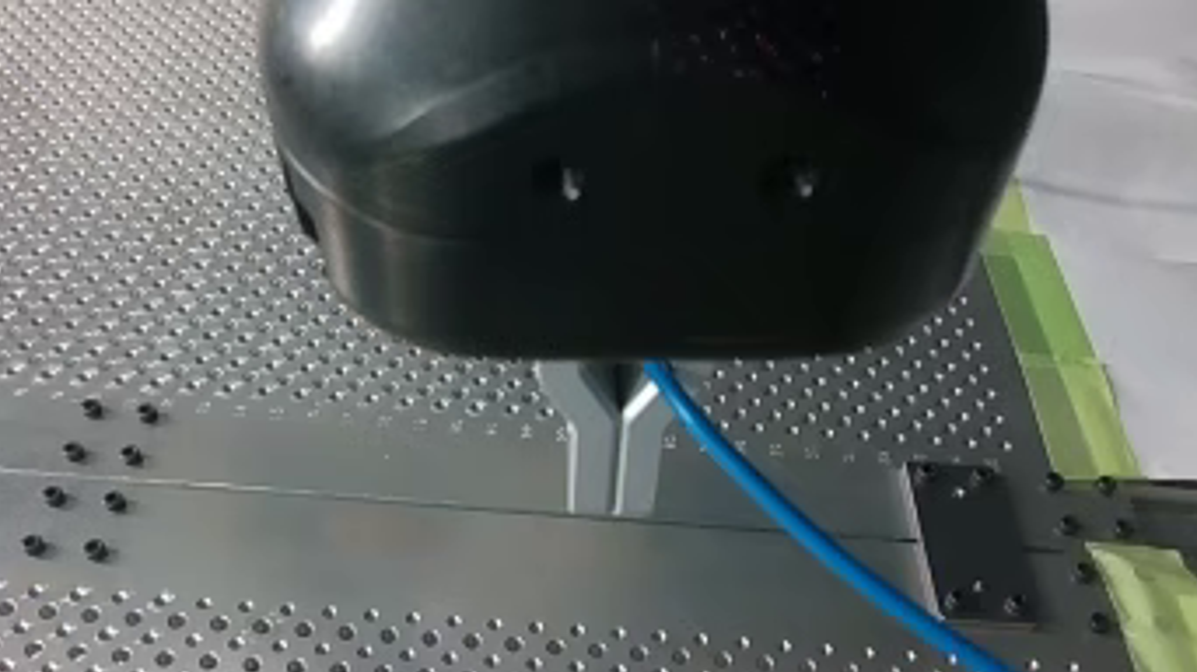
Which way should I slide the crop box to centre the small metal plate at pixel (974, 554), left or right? Right
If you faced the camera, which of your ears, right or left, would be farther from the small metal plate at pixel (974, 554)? Right
